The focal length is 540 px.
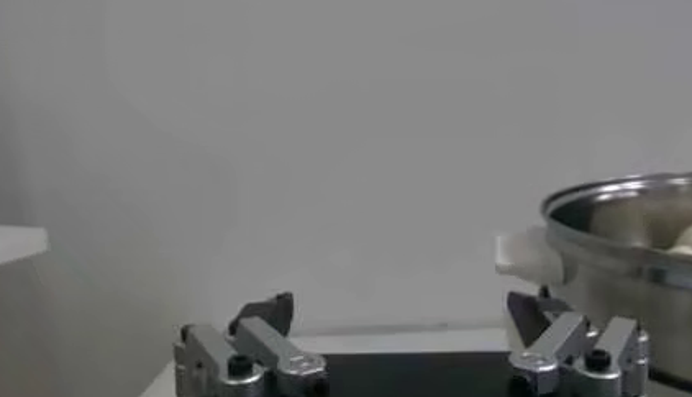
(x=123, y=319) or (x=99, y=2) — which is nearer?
(x=99, y=2)

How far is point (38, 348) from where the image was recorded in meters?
0.825

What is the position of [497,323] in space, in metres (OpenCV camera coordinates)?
(0.206, 0.169, 0.726)

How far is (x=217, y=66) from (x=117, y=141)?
6.91 inches

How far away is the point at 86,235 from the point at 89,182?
0.249ft

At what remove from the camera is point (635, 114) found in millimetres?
647

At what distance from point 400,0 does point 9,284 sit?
2.247 feet

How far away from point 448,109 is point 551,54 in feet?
0.468

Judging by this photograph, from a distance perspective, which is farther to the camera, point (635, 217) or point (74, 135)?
point (74, 135)

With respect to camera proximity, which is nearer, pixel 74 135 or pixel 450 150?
pixel 450 150

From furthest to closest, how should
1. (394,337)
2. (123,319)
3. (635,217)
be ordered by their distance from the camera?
(123,319) > (394,337) > (635,217)

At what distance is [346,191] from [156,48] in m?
0.311

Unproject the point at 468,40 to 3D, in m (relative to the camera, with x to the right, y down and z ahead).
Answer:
(0.153, -0.197, 0.655)

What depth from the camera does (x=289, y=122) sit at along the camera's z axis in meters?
0.707

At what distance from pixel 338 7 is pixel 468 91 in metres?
0.194

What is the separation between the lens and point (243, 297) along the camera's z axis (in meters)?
0.766

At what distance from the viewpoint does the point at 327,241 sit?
28.88 inches

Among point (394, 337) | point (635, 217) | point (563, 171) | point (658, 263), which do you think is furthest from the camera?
point (394, 337)

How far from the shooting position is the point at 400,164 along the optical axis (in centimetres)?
69.9

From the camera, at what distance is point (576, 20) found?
633 millimetres

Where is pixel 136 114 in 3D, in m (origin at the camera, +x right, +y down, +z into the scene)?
(-0.279, -0.114, 0.731)

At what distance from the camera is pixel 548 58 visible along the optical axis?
2.122 feet

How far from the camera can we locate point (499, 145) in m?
0.677
